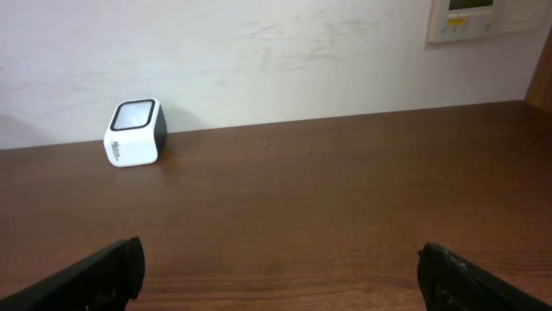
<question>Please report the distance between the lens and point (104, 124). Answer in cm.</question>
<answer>62.7 centimeters</answer>
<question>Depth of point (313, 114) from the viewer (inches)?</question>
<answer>24.6 inches</answer>
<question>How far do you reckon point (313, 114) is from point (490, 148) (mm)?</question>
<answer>326 millimeters</answer>
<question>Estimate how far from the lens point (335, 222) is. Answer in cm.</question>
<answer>34.4 centimeters</answer>
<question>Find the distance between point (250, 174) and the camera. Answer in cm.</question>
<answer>45.5 centimeters</answer>
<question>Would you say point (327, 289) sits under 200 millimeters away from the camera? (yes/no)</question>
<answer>no</answer>
